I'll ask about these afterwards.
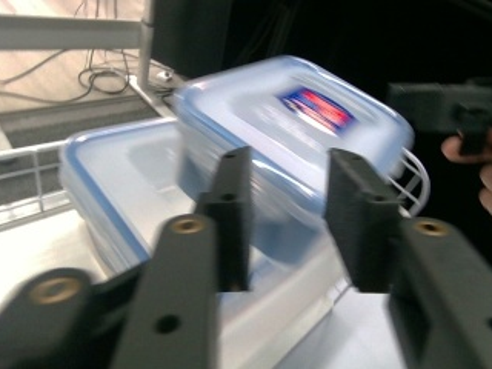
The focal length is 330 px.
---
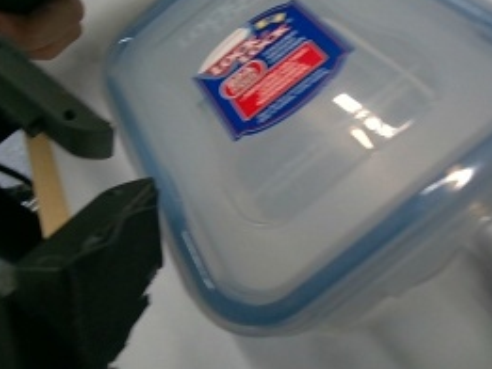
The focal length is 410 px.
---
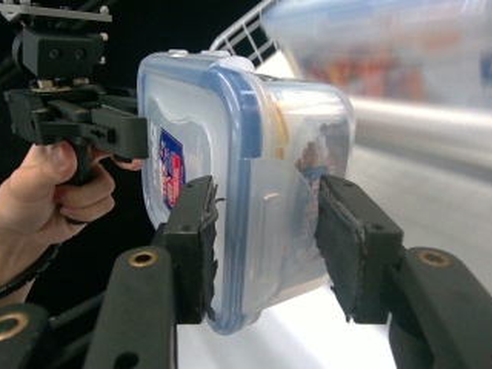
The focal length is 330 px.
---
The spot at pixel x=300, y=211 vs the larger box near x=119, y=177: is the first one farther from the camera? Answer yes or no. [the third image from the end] No
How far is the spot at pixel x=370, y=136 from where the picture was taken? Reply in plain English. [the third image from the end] Estimated at 0.187 meters.
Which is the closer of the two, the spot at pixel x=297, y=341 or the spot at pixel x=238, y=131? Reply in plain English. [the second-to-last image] The spot at pixel x=238, y=131.
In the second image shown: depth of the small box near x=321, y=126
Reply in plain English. It's roughly 0.091 meters from the lens.
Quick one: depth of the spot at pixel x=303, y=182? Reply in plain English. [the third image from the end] Close to 0.149 meters.
